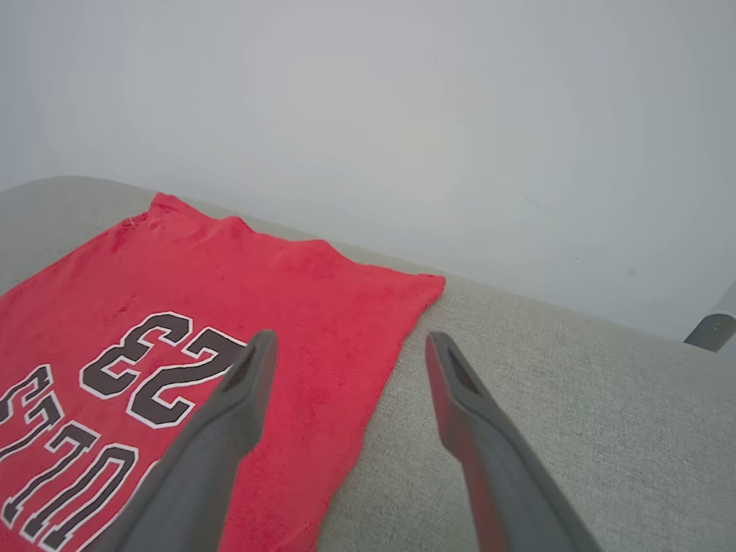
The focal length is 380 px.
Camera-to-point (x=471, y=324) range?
313 millimetres
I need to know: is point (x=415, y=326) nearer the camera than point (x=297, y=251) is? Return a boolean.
True
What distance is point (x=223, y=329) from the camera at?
288 millimetres
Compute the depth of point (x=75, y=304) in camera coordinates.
303 millimetres
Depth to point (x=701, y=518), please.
210 millimetres
